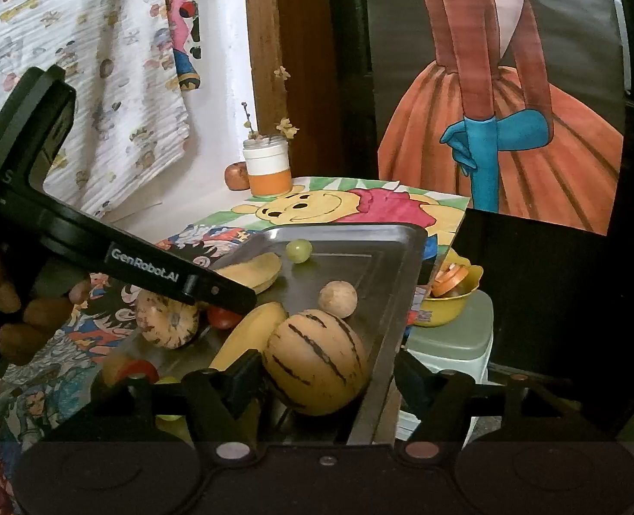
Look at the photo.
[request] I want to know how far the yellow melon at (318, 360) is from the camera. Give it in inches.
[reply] 4.8 in
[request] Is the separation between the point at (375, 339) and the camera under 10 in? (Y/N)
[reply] Y
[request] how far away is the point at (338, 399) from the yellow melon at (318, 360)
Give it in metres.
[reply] 0.019 m
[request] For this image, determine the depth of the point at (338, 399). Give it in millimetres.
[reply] 123 mm
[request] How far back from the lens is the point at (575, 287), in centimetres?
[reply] 61.5 cm
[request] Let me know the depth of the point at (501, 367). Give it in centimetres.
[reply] 82.8 cm
